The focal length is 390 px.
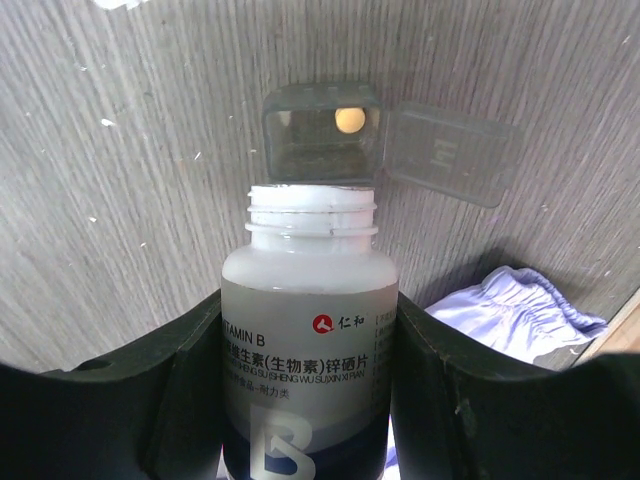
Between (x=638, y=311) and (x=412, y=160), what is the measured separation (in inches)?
7.38

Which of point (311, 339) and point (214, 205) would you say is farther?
point (214, 205)

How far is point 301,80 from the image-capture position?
133 millimetres

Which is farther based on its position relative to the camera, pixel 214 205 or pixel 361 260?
pixel 214 205

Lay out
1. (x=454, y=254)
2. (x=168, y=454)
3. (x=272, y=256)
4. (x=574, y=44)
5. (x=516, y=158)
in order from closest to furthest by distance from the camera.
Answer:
(x=168, y=454), (x=272, y=256), (x=574, y=44), (x=516, y=158), (x=454, y=254)

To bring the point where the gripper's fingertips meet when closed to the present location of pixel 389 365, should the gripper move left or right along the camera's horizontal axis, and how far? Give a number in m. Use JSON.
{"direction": "right", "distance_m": 0.023}

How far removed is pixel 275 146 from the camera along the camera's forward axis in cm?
14.7

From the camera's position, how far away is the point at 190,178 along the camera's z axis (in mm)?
158

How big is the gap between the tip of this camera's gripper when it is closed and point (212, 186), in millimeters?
59

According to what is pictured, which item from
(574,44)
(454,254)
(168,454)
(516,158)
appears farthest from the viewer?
(454,254)

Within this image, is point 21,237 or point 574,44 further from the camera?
point 21,237

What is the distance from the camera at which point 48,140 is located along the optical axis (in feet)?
0.468

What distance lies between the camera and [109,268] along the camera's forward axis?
0.626 ft

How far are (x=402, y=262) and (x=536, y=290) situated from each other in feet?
0.235

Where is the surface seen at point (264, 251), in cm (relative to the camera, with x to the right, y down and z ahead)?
(-1.3, 0.2, 10.0)

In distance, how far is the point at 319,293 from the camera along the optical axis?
90 mm

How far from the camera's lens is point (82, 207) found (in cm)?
16.5

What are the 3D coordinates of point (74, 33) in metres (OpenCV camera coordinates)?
(-0.074, -0.065, 0.119)

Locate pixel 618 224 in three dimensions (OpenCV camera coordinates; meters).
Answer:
(0.150, -0.010, 0.192)

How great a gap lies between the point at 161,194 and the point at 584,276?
227mm

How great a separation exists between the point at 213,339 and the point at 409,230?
0.369 ft

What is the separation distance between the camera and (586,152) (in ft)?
0.531

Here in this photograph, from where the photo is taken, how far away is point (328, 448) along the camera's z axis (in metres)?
0.096

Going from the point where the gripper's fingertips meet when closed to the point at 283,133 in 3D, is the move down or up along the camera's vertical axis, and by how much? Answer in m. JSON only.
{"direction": "up", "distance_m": 0.058}

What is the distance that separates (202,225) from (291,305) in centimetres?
9.9

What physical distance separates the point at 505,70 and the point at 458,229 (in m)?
0.075

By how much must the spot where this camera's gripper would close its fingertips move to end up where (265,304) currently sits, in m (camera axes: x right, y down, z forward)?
(-0.009, -0.004, -0.057)
